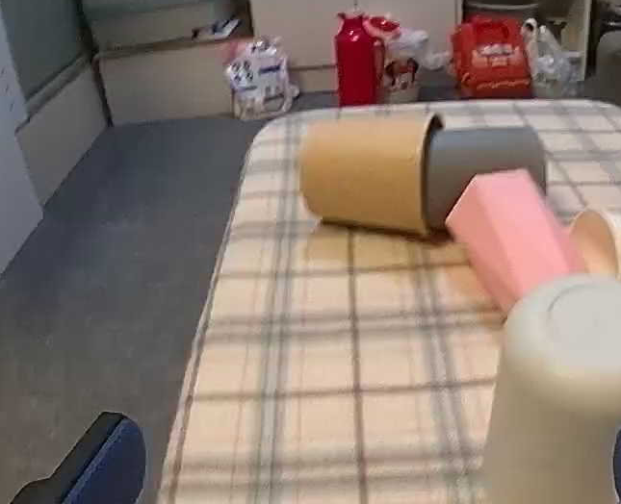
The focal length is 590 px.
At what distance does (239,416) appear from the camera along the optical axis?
0.305 m

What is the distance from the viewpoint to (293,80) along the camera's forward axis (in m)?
2.022

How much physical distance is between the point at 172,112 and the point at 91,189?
0.489 meters

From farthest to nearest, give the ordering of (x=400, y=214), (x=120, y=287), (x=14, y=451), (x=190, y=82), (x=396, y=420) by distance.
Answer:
(x=190, y=82) > (x=120, y=287) > (x=14, y=451) > (x=400, y=214) > (x=396, y=420)

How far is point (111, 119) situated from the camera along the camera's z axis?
2.062 metres

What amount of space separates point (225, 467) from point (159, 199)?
1.367 metres

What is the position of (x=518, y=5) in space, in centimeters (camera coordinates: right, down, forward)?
(70.9, -87.1, 185.4)

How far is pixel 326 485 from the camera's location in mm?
265

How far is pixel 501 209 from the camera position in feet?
1.097

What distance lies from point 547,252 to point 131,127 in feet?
6.373

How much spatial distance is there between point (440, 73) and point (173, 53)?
90.6 cm

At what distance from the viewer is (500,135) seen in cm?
38.4

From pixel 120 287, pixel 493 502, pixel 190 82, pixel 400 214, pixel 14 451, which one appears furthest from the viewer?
pixel 190 82

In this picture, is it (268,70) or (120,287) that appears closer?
(120,287)

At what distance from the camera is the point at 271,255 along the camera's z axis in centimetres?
41.8

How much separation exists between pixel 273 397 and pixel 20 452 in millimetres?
820

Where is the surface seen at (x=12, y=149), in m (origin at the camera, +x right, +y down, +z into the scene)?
(-0.801, -0.269, 1.422)

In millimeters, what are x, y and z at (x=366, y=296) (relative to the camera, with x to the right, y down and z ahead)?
(35, 28, 373)

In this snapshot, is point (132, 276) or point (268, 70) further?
point (268, 70)

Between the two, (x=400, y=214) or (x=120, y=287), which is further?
(x=120, y=287)

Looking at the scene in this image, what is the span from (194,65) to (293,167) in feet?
5.096

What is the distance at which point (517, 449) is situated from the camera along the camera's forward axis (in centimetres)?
20.7

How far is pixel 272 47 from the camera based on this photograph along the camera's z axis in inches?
72.74
